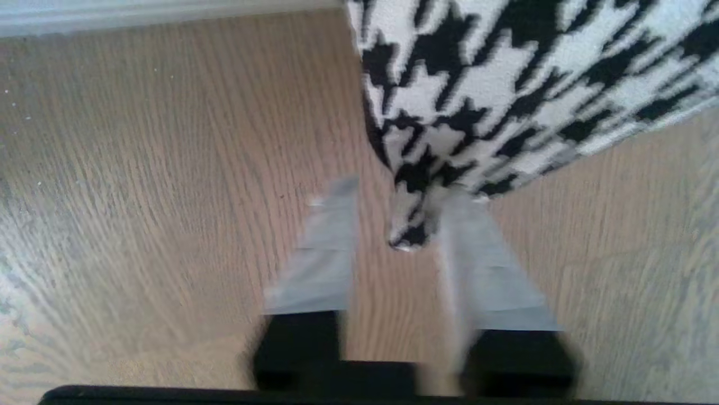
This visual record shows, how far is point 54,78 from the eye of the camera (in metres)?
0.22

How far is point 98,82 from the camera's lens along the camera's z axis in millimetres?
226

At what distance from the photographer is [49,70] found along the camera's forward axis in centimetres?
21.8
